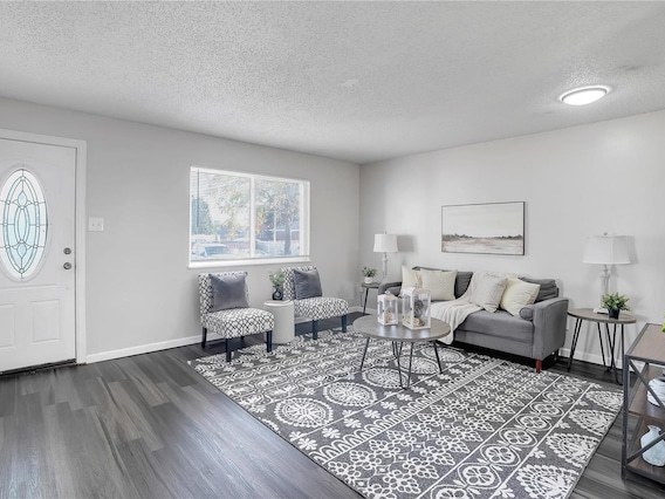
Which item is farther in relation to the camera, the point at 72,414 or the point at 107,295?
the point at 107,295

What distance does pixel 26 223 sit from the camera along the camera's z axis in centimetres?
327

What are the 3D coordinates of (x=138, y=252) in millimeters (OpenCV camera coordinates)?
(-2052, 32, 3894)

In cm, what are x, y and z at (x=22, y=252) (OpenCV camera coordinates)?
(-278, 3, 326)

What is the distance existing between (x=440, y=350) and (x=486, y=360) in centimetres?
46

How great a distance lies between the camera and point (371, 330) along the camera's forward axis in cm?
316

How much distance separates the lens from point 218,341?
4.38 metres

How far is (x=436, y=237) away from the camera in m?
5.25

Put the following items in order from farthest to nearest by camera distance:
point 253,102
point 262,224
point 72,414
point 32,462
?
point 262,224 > point 253,102 > point 72,414 > point 32,462

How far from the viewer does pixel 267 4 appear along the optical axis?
1902 millimetres

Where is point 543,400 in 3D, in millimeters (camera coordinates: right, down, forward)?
(1618, 1156, 2959)

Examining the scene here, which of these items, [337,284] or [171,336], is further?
[337,284]

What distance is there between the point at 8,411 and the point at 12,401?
7.9 inches

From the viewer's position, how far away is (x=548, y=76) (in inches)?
111

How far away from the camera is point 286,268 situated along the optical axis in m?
5.02

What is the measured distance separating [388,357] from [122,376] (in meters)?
2.49

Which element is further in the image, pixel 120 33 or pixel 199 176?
pixel 199 176

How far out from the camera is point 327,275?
19.0 feet

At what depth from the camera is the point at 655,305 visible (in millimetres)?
3630

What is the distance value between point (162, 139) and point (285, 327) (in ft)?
8.10

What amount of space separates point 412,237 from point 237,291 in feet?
8.79

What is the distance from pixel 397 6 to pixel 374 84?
1.01 metres

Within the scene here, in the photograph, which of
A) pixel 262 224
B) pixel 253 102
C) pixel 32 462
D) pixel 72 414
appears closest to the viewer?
pixel 32 462
